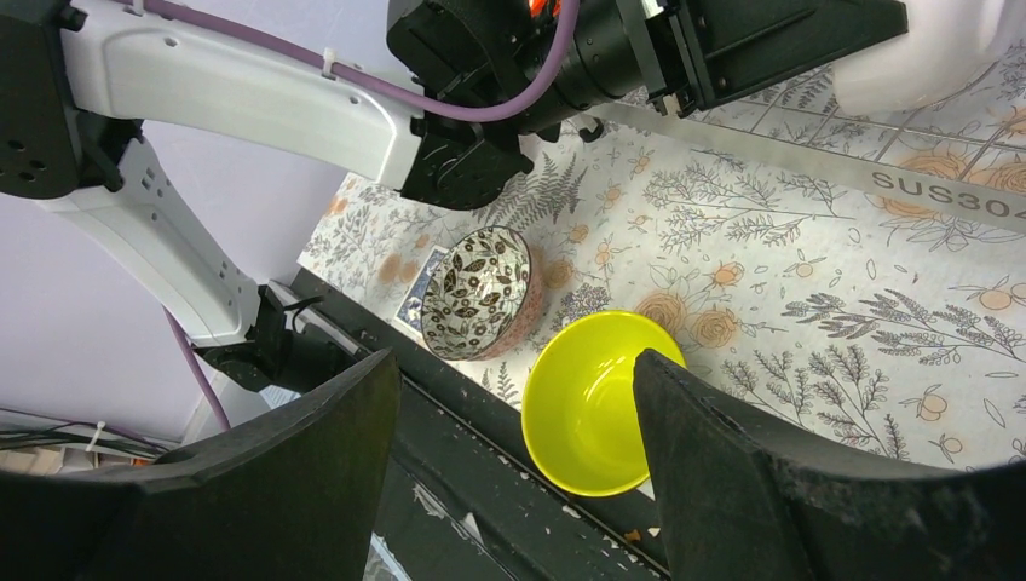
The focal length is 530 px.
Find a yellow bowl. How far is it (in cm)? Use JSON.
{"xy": [578, 420], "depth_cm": 35.9}
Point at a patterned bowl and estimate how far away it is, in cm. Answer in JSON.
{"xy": [482, 297], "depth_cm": 47.1}
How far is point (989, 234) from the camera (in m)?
0.268
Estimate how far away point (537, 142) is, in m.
0.539
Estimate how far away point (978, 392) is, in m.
0.245
